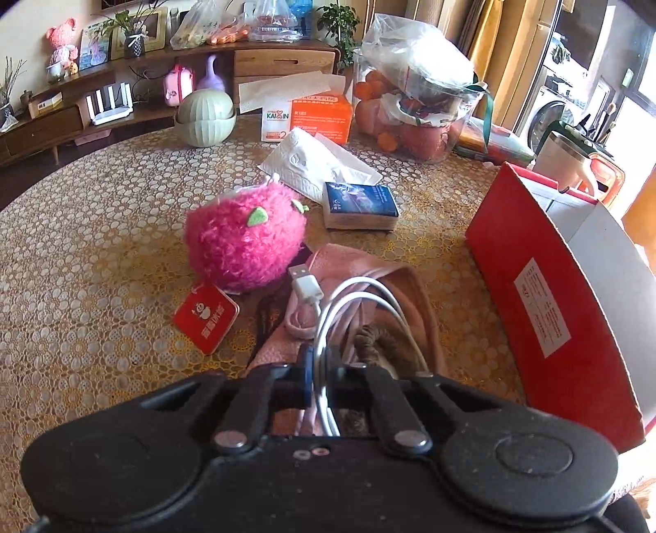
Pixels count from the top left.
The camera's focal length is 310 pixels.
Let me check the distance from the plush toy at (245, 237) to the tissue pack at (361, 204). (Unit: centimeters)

14.8

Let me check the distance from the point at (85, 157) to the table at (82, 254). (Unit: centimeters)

26.0

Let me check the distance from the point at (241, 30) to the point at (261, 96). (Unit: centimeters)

126.5

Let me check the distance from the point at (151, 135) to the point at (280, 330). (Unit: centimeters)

43.7

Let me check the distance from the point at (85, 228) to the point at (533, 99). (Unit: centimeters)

200.6

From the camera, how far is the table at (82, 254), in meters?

0.249

